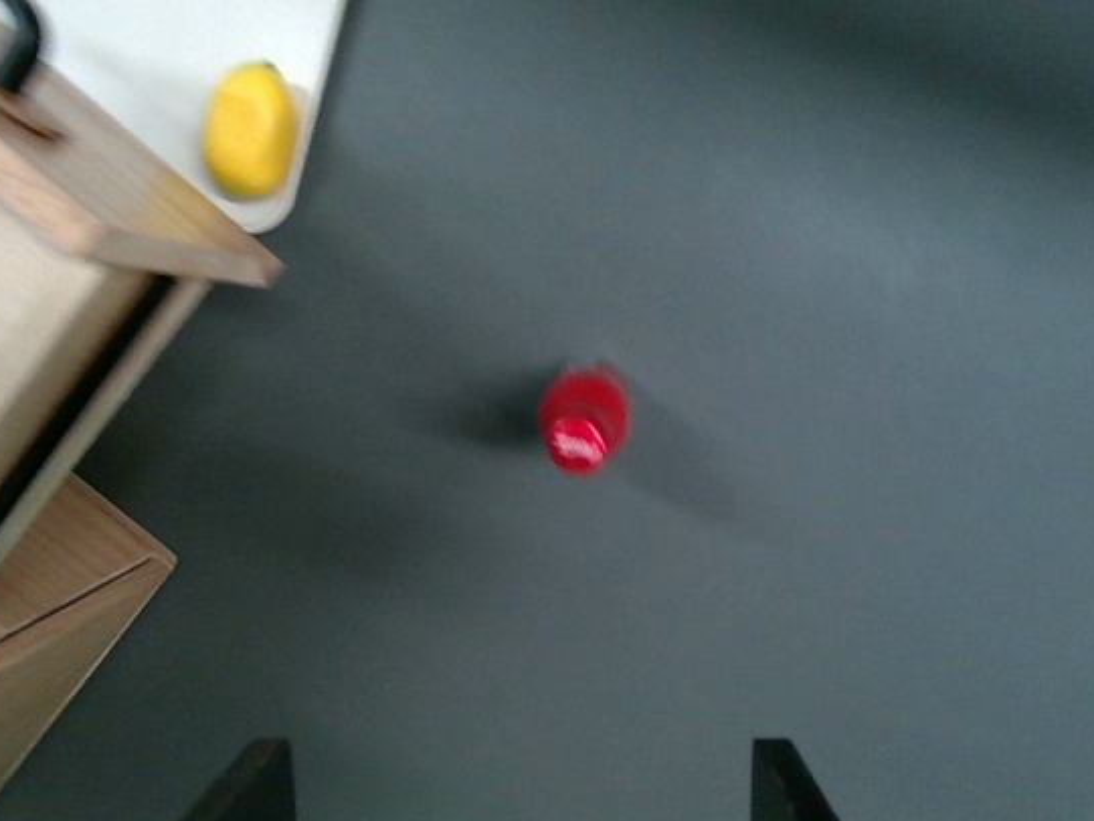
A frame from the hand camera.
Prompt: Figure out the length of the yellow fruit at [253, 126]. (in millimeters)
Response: About 81 mm.

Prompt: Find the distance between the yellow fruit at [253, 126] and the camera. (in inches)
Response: Close to 19.1 in.

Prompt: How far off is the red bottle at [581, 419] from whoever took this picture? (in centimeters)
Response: 39.0 cm.

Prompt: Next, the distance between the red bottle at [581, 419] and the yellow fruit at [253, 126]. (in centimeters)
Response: My estimate is 29.5 cm.

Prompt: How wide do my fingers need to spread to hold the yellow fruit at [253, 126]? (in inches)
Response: The yellow fruit at [253, 126]: about 2.3 in.

